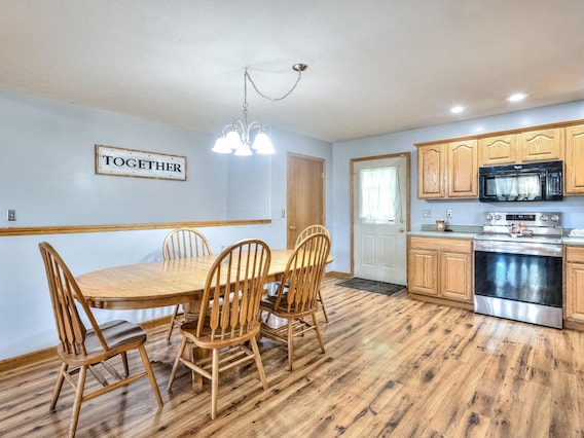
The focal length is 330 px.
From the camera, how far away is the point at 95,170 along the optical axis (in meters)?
3.66

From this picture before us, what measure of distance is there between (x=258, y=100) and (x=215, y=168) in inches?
72.6

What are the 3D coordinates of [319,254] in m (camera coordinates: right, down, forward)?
(0.20, 0.26, 2.47)

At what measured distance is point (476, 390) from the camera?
2.15m

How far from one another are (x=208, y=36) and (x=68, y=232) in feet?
6.12

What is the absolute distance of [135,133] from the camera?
4.00 m

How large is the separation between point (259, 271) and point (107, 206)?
2.71 meters

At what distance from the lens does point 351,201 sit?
17.9 ft

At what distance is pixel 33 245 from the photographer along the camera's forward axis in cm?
242

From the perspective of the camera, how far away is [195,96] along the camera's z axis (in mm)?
3221

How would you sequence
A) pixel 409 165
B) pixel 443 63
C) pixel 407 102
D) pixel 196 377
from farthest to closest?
pixel 409 165
pixel 407 102
pixel 443 63
pixel 196 377

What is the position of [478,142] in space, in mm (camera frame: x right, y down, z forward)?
(2163, -891, 3924)

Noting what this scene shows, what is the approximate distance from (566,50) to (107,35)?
313 centimetres

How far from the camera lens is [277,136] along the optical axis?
15.1 feet

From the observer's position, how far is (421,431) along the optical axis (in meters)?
1.75

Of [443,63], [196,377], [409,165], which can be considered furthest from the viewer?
[409,165]

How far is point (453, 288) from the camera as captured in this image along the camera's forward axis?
12.7 feet

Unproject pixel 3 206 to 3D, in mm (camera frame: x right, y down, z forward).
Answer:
(-2703, -121, 2989)

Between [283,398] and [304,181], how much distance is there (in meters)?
3.51

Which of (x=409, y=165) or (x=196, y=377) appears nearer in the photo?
(x=196, y=377)

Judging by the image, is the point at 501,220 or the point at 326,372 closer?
the point at 326,372

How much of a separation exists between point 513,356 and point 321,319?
1.64 m

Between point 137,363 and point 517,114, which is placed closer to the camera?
point 137,363
